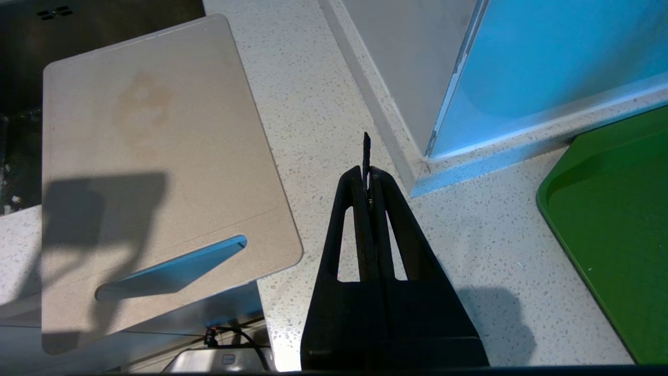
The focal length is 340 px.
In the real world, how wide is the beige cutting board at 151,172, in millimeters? 250 mm
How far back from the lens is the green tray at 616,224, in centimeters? 32.3 cm
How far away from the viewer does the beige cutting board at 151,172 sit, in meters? 0.369 m
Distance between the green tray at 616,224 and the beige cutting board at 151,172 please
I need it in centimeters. 48.3 cm
